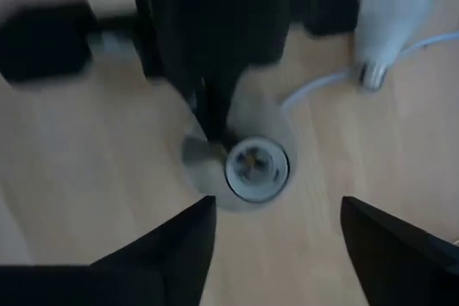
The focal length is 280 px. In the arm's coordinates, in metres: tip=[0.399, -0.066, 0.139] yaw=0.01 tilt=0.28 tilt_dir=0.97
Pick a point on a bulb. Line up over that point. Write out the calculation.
Bulb: pixel (391, 18)
Spot straight below the gripper: (236, 154)
Error right in the picture ≈ 0.113 m
Error up in the picture ≈ 0.110 m
Picture right, in the arm's axes = (cos(yaw), sin(yaw)) = (cos(0.01), sin(0.01)) = (1.000, 0.010)
Picture up, in the arm's axes = (-sin(yaw), cos(yaw)) = (-0.010, 1.000)
Move = error right × picture right + error up × picture up = 0.113 × (1.000, 0.010) + 0.110 × (-0.010, 1.000) = (0.112, 0.111) m
New position = tip + move = (0.399, -0.066) + (0.112, 0.111) = (0.511, 0.045) m
Length of the move = √(0.112² + 0.111²) = 0.158 m
Already lined up (within 0.02 m)? 0.158 ≥ 0.02, so no
